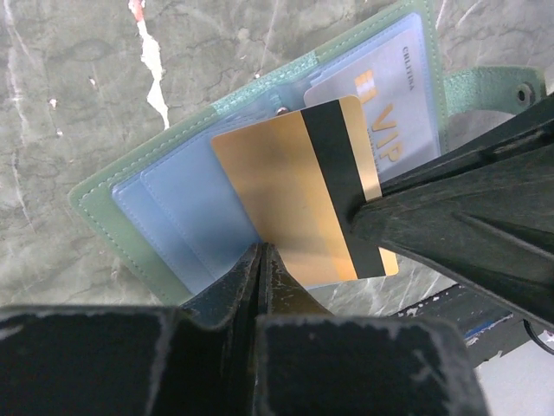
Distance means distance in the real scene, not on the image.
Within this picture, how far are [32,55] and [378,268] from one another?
14.5cm

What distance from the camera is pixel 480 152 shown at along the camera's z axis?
11.3 cm

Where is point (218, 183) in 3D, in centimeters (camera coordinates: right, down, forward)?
(-2.3, -1.1, 13.3)

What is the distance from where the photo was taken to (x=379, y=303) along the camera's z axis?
0.21 m

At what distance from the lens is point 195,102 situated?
0.12m

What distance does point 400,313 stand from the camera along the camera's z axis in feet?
0.75

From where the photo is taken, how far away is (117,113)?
112 mm

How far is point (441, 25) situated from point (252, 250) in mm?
132

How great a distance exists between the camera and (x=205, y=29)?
0.373 feet

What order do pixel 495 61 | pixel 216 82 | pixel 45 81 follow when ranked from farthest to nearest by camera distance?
pixel 495 61 > pixel 216 82 > pixel 45 81

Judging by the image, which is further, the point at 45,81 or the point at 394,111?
the point at 394,111

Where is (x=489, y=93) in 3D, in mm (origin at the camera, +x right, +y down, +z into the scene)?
(98, -54, 154)

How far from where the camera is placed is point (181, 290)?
0.15 m

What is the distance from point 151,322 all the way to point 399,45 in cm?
14.1

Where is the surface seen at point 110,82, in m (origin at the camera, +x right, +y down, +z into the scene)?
(-0.053, -0.041, 0.108)

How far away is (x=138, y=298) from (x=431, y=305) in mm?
198

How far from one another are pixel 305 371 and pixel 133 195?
111 mm

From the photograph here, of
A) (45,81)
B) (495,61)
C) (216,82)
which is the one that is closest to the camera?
(45,81)

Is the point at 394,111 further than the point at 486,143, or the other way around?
the point at 394,111

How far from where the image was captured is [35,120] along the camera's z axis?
0.341ft

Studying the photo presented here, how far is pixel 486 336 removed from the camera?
0.955ft

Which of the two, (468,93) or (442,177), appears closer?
(442,177)

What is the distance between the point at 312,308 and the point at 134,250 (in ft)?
0.28
